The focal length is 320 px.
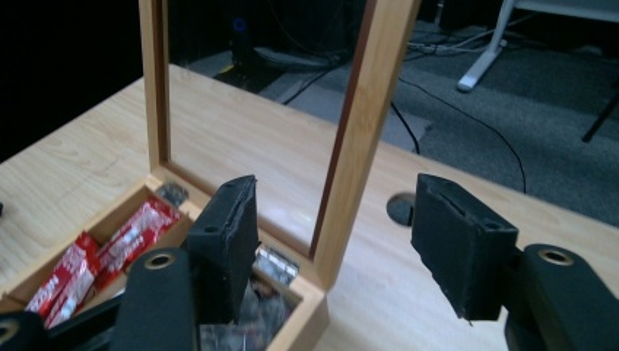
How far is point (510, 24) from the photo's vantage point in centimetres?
165.7

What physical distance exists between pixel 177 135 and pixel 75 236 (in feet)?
0.426

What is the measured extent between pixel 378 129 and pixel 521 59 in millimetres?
1864

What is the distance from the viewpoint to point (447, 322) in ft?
0.926

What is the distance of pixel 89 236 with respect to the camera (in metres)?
0.283

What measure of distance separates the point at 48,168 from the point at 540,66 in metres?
1.954

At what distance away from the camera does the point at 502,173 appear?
3.837 ft

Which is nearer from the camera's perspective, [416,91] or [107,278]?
[107,278]

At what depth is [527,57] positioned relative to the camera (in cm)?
161.4

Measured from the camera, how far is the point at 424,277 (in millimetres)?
311

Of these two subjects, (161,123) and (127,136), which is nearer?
(161,123)

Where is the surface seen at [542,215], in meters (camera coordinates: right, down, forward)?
(0.253, 0.044, 0.342)

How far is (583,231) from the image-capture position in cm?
32.5

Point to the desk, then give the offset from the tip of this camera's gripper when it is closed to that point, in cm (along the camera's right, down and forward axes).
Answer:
(241, 139), offset (-6.5, -3.7, 15.4)

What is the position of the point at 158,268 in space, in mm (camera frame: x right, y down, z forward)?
(-31, 19, 64)

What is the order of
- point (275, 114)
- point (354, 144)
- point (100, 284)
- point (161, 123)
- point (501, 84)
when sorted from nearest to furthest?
1. point (354, 144)
2. point (275, 114)
3. point (100, 284)
4. point (161, 123)
5. point (501, 84)

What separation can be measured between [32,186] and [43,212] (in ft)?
0.204

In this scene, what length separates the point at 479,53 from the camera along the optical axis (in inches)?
66.15
